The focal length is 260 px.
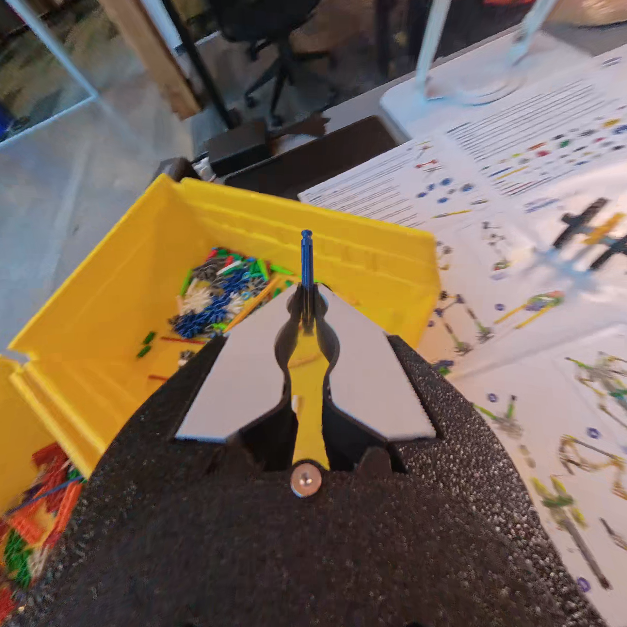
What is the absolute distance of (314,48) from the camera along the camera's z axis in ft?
6.610

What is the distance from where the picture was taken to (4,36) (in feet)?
12.462

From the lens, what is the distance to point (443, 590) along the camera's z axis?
39mm

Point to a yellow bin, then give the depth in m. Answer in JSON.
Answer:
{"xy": [102, 305], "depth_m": 0.268}

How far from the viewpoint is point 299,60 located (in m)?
1.675

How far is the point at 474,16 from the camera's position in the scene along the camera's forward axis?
1613mm

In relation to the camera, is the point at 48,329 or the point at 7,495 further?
the point at 7,495

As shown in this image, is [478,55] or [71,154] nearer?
[478,55]

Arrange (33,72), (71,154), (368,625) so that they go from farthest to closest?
(33,72) > (71,154) > (368,625)

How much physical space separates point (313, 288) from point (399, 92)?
1.398 ft

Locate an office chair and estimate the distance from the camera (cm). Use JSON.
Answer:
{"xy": [266, 18], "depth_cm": 134.8}

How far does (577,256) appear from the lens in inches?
9.15

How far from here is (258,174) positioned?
1.320 feet

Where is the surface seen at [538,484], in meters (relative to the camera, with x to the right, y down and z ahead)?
(0.152, 0.116, 0.178)

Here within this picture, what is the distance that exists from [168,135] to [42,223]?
3.739 feet

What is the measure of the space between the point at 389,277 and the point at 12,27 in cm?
658.7

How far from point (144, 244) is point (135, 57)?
173.56 inches

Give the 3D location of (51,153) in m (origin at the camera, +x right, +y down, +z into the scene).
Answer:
(-2.481, -1.510, 2.491)

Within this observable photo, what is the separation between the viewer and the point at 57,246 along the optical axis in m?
1.762

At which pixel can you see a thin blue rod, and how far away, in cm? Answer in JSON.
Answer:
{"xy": [306, 258], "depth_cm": 13.7}
